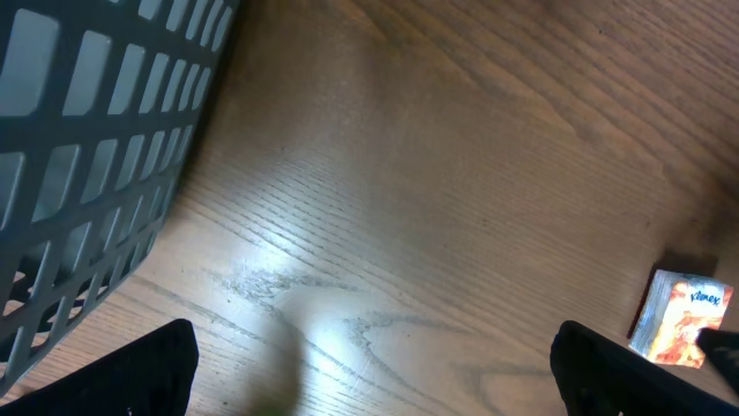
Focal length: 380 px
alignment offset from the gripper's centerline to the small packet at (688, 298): 25 centimetres to the right, 12 centimetres down
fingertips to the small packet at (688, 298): 32 centimetres
